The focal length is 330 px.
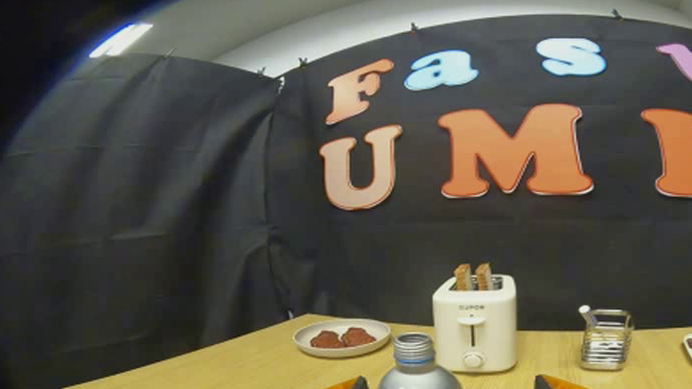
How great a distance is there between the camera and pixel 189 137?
37.06 inches

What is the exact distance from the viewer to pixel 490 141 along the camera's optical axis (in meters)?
0.746

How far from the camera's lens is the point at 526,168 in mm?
688

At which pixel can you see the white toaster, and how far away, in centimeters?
[475,323], 41.6 centimeters

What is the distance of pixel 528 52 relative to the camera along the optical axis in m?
0.696

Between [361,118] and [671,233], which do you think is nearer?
[671,233]

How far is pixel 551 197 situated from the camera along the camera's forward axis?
647 millimetres

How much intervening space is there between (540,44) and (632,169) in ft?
1.474

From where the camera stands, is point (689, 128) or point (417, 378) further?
point (689, 128)

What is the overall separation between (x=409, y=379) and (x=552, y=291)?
0.627m

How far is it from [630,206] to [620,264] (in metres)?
0.159

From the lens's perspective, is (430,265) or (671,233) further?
(430,265)

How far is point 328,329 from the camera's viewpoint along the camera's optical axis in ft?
2.383

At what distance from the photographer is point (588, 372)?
31.0 centimetres

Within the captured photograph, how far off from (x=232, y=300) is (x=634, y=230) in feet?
3.679

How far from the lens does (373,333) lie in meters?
0.656

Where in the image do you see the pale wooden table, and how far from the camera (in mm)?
(245,376), 493 mm

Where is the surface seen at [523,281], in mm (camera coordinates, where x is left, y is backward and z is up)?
(-421, -669, -229)

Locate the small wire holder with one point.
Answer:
(605,338)

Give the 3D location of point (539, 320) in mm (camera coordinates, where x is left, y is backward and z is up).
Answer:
(-463, -632, -343)
